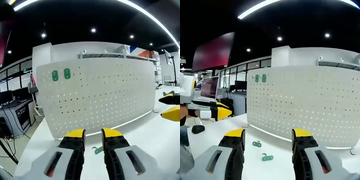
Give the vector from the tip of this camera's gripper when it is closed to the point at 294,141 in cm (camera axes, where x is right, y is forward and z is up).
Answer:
(2.0, -5.2, 0.0)

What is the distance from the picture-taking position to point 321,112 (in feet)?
0.871

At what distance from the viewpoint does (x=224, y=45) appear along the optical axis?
20.78 inches

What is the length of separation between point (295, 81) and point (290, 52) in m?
2.825

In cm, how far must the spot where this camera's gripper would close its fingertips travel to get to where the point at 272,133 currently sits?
32.8

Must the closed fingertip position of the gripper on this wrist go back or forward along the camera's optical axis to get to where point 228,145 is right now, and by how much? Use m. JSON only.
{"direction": "back", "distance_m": 0.070}

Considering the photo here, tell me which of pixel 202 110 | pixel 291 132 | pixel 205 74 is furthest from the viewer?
pixel 205 74

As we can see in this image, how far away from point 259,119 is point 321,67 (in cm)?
42.6

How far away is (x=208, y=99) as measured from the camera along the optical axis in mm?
616

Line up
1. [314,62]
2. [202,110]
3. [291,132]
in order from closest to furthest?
[202,110], [291,132], [314,62]

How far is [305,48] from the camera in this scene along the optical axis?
2439mm

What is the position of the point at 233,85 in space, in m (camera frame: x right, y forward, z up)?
(-1.359, 2.730, 0.155)

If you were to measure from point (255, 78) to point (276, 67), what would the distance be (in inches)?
5.80

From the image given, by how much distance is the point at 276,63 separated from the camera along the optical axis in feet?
9.158

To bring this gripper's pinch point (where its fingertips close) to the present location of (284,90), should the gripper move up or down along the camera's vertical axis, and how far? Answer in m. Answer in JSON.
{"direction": "up", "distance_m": 0.057}

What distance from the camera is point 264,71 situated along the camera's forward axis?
1.370 ft

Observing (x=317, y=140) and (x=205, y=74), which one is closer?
(x=317, y=140)

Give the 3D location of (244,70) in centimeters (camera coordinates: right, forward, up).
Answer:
(-156.3, 456.2, 123.7)

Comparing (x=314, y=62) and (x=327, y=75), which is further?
(x=314, y=62)

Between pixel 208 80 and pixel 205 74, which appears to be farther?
pixel 205 74

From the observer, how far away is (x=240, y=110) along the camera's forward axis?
227.9 centimetres

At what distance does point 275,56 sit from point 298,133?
9.950ft

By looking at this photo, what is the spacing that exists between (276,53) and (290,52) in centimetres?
51.3

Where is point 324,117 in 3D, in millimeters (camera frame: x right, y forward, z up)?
(226, 258, -110)

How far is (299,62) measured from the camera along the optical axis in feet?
8.510

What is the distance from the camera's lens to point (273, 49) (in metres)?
2.863

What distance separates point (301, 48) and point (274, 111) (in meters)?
2.965
